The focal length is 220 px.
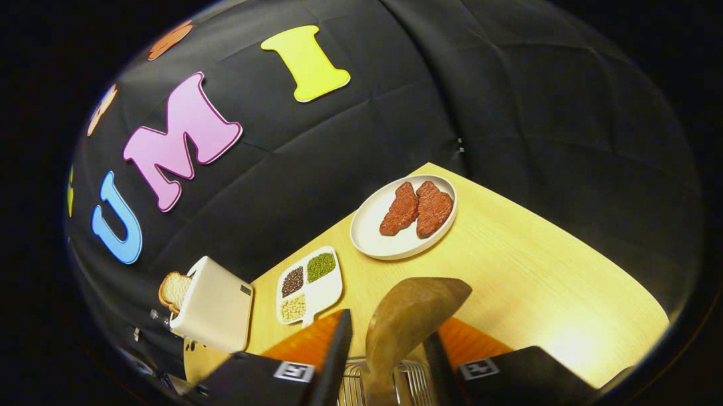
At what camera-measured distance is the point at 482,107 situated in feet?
1.73

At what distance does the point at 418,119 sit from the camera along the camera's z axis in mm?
618

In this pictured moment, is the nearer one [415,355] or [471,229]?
[415,355]

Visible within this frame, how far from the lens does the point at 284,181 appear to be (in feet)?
1.79

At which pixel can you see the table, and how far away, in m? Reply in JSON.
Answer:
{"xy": [556, 286], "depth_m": 0.137}

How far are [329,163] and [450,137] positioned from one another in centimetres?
43.4

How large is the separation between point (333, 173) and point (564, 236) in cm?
54.4

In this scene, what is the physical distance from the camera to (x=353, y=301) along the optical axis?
28.6 centimetres

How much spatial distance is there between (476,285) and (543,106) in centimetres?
56.6

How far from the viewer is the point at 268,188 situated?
535 millimetres

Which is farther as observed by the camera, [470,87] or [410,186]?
[470,87]

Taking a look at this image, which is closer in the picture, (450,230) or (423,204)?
(450,230)

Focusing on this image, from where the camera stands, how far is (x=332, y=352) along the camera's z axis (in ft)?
0.26

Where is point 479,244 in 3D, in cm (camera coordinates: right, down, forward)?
(15.4, 6.1, 24.5)

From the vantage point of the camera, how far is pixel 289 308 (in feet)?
1.07

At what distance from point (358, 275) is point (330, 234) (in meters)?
0.17

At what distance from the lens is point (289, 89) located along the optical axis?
472 millimetres

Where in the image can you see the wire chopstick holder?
[383,399]

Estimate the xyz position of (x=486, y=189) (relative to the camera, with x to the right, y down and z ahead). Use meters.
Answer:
(0.208, -0.028, 0.314)
